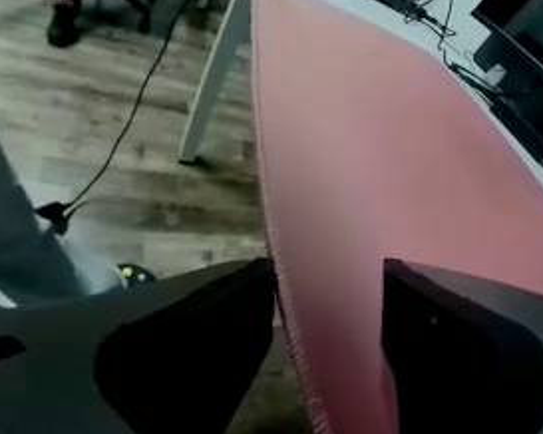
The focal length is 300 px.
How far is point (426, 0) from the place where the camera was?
75.6 centimetres

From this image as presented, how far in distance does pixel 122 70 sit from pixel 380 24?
112.3 centimetres

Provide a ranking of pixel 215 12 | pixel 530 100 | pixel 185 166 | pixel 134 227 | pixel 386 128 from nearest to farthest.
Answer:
1. pixel 386 128
2. pixel 530 100
3. pixel 134 227
4. pixel 185 166
5. pixel 215 12

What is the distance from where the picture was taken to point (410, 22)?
0.547 m

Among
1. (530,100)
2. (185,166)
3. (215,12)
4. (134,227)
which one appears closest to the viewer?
(530,100)

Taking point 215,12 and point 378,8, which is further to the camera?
point 215,12

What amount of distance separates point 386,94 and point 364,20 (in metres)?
0.216

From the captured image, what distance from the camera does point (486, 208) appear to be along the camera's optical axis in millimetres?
191

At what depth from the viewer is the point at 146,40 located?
49.41 inches

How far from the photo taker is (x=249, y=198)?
3.617 feet

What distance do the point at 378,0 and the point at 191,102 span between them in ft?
2.928

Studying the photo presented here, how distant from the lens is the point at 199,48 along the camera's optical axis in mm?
1390

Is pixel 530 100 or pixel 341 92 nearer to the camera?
pixel 341 92

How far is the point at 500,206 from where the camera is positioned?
201mm

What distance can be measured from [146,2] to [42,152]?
43.55 inches

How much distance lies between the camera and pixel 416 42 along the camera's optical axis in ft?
1.488

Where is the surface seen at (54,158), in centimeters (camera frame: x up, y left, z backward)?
(14.0, 68.7, -87.0)

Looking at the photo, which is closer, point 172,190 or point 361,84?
point 361,84

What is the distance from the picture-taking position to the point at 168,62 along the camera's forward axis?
4.124ft

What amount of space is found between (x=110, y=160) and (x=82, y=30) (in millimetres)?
734

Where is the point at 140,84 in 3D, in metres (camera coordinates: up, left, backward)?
(0.508, 0.560, -1.132)

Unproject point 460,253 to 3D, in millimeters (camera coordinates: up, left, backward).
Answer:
(-26, -104, -155)

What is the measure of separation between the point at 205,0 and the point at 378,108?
1926 mm
